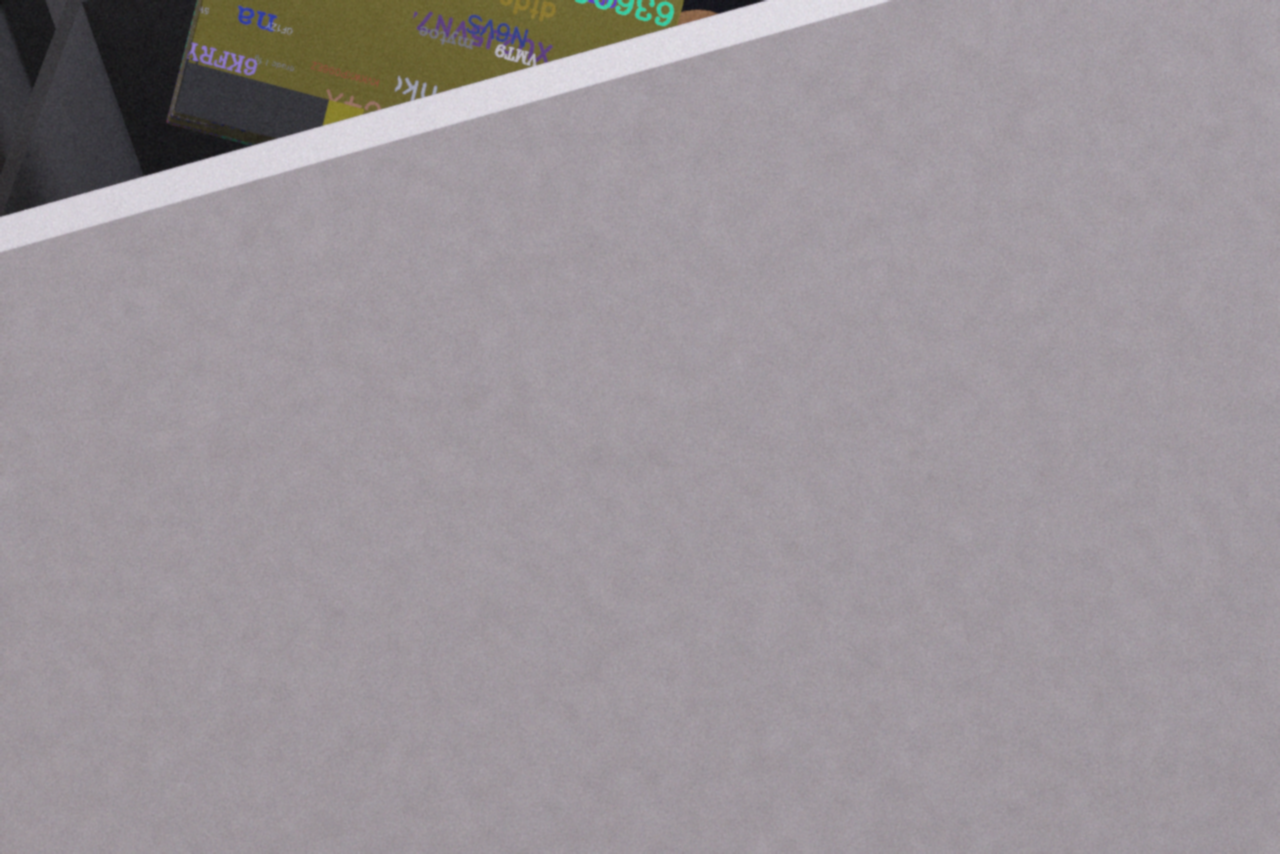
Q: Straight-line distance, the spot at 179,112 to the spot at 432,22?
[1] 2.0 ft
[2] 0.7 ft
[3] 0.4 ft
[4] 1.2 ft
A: 3
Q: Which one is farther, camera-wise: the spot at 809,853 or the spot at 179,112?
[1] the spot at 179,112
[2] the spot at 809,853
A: 1
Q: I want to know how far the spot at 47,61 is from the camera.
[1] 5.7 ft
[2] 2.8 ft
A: 1
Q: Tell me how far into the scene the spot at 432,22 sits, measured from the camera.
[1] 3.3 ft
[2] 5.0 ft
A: 2
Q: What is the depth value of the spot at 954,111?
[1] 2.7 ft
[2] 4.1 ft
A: 1
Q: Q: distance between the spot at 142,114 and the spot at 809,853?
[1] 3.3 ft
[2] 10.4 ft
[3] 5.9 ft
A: 1
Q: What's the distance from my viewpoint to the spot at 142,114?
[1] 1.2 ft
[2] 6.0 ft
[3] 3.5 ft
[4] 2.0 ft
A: 2
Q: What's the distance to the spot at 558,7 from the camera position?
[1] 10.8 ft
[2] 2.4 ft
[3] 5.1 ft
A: 3
